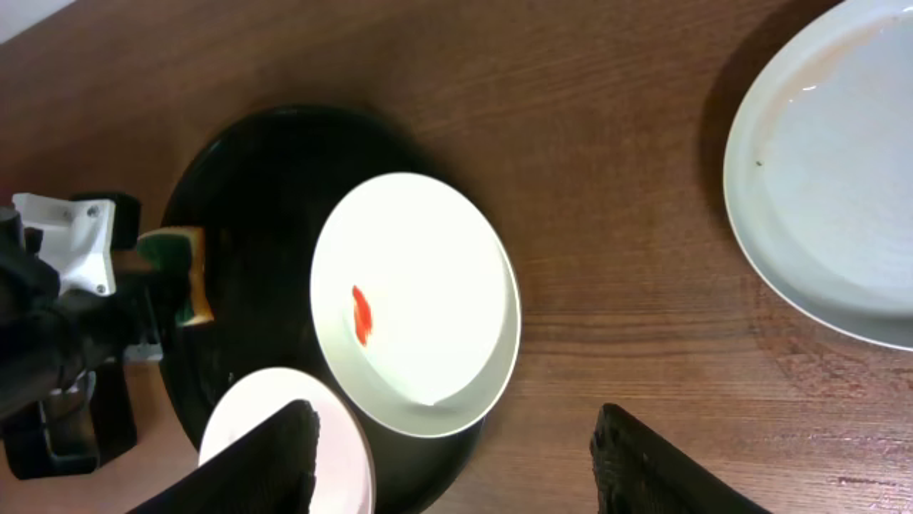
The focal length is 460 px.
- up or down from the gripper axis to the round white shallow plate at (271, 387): down
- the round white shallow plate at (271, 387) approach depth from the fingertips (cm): 25.4
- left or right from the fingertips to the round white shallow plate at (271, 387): left
